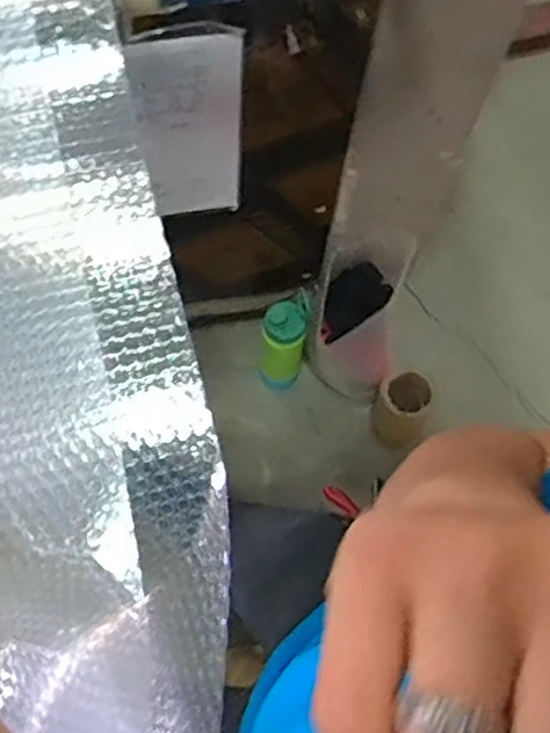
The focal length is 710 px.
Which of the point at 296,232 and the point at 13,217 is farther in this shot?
the point at 296,232

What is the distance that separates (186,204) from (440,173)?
36.6cm

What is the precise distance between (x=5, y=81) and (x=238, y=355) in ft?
2.76

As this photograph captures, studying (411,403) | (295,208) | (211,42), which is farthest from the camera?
(411,403)

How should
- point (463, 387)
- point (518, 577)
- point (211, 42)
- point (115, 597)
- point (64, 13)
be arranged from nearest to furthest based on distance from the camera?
point (518, 577)
point (115, 597)
point (64, 13)
point (211, 42)
point (463, 387)

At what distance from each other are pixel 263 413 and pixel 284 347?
0.17 meters

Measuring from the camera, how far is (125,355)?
1.663 ft

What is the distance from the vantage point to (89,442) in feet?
1.63

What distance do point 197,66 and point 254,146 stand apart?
0.18 m

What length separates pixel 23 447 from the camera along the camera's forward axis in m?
0.49

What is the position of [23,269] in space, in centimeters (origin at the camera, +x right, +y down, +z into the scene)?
(-18.5, -7.1, 52.5)

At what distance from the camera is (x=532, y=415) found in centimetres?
134.7

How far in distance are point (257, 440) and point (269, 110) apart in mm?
601

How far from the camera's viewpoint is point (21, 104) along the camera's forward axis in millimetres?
529

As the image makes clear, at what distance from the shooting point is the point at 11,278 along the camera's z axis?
0.52 meters

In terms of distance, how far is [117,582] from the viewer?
0.46 meters

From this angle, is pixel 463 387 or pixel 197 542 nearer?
pixel 197 542

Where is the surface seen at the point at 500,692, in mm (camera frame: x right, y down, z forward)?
(38, 55, 118)

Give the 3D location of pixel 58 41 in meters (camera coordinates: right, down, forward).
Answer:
(-0.157, -0.235, 0.526)

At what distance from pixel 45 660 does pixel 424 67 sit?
0.77 metres

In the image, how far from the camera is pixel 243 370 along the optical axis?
1.33 metres

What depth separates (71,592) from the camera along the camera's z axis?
47.8cm

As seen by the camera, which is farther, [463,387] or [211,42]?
[463,387]
